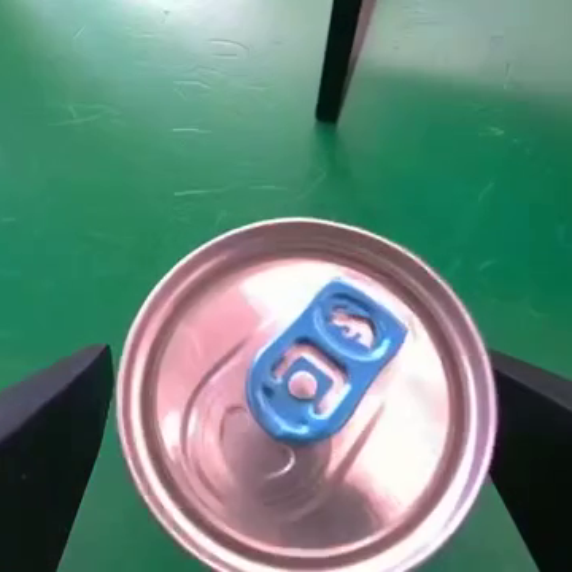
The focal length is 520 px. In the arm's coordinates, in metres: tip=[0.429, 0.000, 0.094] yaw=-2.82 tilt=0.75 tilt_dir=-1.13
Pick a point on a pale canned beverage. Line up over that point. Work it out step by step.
Pale canned beverage: pixel (307, 404)
Where the gripper would land: (297, 375)
Gap right in the picture ~ 0.001 m
Gap up in the picture ~ -0.010 m
Picture right, in the arm's axes = (cos(yaw), sin(yaw)) = (cos(-2.82), sin(-2.82)) = (-0.949, -0.316)
Picture up, in the arm's axes = (-sin(yaw), cos(yaw)) = (0.316, -0.949)
Move = gap right * picture right + gap up * picture up = 0.001 * (-0.949, -0.316) + (-0.010) * (0.316, -0.949) = (-0.004, 0.009) m
New position = tip + move = (0.429, 0.000) + (-0.004, 0.009) = (0.425, 0.009) m
Distance to move = sqrt((-0.004)**2 + 0.009**2) = 0.010 m
Lined up to begin with (within 0.02 m)? 0.010 < 0.02, so yes
